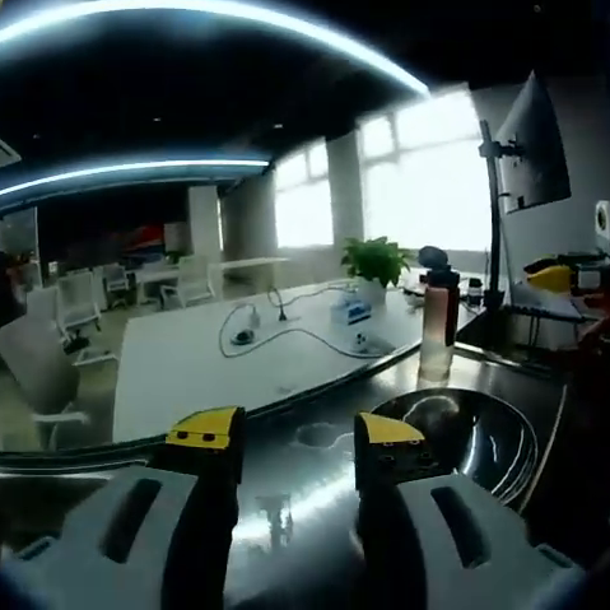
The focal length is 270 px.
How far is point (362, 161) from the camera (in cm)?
341.9
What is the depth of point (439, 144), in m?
2.414
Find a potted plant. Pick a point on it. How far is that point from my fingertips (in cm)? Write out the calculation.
Where the fingertips would meet: at (290, 395), depth ≈ 12.4 cm
Potted plant: at (373, 260), depth ≈ 124.8 cm
Ahead = object depth - fingertip depth = 124.8 - 12.4 = 112.4 cm
Right of the fingertips ≈ 37.4 cm
Down from the fingertips ≈ -19.9 cm
Distance = √(ahead² + right² + down²) = √(112.4² + 37.4² + (-19.9)²) = 120.1 cm
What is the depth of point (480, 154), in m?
0.698
